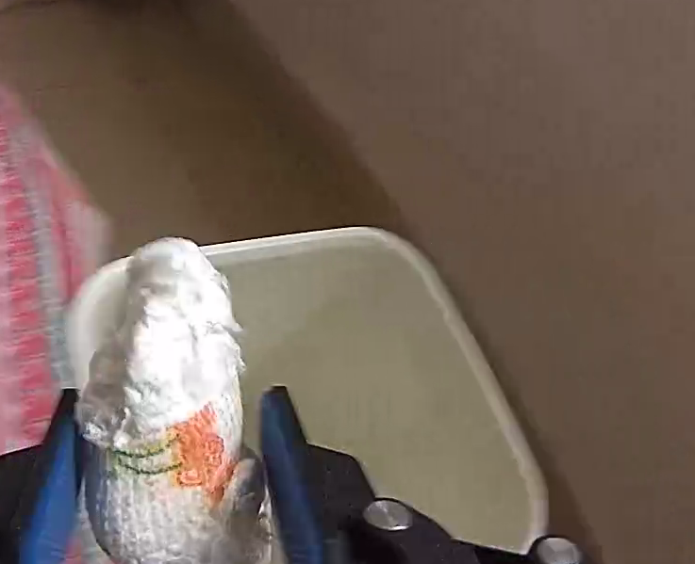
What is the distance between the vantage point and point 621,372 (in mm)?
514

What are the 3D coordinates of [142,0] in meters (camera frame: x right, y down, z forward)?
(-0.323, -0.484, 0.858)

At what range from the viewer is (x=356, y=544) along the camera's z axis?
0.079 m

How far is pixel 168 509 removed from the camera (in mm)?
95

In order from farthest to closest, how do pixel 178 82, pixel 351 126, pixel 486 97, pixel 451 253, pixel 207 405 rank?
pixel 178 82
pixel 351 126
pixel 451 253
pixel 486 97
pixel 207 405

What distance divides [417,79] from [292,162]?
0.236m

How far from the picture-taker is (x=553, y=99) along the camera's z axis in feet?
1.688

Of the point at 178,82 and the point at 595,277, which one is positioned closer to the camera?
the point at 595,277

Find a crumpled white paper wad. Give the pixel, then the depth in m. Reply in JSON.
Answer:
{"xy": [173, 443], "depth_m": 0.093}

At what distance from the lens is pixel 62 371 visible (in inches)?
8.89

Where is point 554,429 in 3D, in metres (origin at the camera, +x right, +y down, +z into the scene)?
(0.227, 0.152, 0.575)

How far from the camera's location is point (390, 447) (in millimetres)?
396

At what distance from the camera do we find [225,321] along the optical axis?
0.354 ft

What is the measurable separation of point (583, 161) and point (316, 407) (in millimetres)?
328

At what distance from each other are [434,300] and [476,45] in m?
0.332

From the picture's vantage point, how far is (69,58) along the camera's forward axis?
712 millimetres

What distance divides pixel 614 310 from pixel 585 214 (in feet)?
0.302

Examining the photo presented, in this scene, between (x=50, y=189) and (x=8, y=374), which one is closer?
(x=8, y=374)

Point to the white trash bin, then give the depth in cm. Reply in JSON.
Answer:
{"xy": [471, 358], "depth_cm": 34.4}
